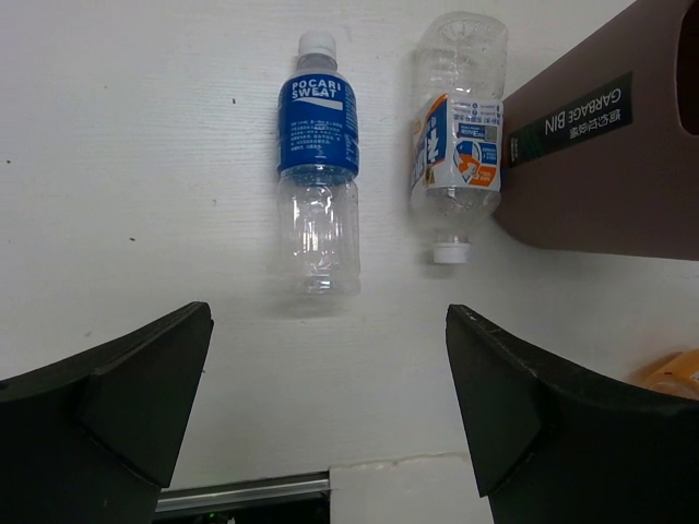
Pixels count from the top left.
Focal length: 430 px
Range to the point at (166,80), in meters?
0.344 m.
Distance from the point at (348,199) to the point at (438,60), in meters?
0.138 m.
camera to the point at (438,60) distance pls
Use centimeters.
34.8 cm.
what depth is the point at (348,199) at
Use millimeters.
333 mm.
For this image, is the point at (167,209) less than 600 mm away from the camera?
Yes.
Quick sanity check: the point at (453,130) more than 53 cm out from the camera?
No.
